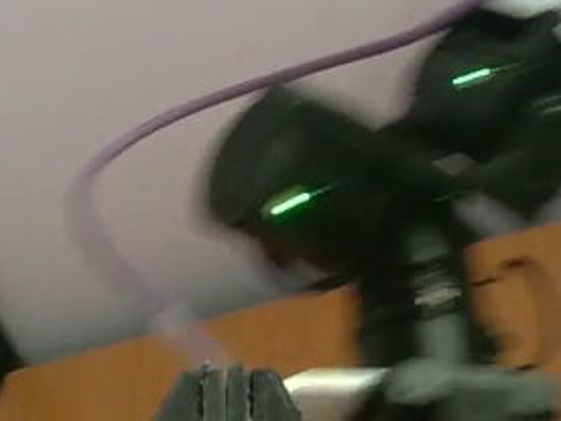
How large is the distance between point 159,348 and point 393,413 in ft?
1.934

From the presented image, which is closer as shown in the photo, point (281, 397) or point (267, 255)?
point (281, 397)

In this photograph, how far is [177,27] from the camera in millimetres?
733

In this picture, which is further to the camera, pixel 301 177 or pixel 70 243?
pixel 70 243

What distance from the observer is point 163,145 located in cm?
79.4

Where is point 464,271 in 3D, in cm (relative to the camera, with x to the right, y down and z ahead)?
(7.7, 2.5, 34.8)

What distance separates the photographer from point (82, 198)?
0.819m

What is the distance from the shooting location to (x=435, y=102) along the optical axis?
13.73 inches

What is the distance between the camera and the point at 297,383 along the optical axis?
30.6 centimetres

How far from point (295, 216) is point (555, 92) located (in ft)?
0.381

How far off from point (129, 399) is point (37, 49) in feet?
1.151

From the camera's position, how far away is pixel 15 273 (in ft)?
2.831

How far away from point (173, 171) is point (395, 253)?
49.0cm

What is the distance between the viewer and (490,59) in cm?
33.6

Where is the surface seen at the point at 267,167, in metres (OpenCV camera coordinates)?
(-0.006, -0.017, 0.308)

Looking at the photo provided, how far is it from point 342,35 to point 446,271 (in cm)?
45.0

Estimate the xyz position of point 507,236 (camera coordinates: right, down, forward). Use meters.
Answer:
(0.224, 0.024, 0.820)

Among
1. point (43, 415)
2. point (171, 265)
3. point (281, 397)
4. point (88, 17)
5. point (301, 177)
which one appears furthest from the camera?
point (171, 265)

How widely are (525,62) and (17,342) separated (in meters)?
0.743

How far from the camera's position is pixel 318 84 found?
77.1 cm

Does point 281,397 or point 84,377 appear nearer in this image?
point 281,397

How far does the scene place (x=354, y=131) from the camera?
32.2cm

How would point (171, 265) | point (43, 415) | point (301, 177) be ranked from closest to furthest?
point (301, 177) → point (43, 415) → point (171, 265)
